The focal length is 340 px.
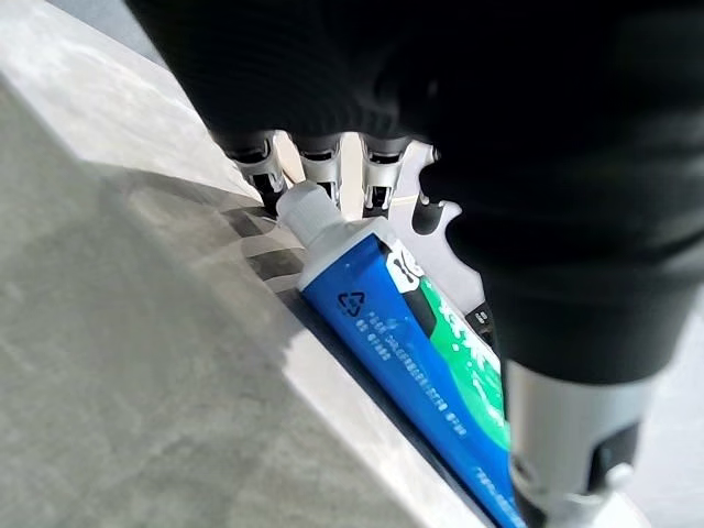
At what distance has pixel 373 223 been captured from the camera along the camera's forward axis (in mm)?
152

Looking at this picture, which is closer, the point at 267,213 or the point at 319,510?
the point at 319,510

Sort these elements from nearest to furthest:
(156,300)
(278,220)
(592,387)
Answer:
1. (592,387)
2. (156,300)
3. (278,220)

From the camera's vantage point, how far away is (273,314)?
132 millimetres

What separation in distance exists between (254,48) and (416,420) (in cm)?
13.0

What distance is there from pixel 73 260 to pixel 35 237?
15 mm

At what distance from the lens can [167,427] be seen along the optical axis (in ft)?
0.38

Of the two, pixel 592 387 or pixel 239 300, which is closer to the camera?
pixel 592 387

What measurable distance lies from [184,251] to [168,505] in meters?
0.09

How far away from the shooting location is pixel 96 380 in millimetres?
116

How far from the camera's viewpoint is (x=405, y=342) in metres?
0.14

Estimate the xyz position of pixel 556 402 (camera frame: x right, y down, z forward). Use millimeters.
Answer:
(35, 21, 61)

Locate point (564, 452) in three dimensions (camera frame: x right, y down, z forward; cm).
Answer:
(3.9, 3.2, 6.6)

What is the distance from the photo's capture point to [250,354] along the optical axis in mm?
114

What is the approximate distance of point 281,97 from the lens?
0.212 ft

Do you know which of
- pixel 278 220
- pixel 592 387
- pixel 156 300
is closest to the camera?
pixel 592 387

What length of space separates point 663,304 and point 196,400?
0.403 feet

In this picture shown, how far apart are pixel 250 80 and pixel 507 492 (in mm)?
165

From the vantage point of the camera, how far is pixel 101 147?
130 mm

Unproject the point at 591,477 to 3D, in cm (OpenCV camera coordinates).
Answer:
(4.6, 3.9, 6.9)

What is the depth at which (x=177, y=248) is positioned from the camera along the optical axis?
119 millimetres

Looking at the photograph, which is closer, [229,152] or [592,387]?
[592,387]

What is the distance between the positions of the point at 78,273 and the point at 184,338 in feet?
0.13
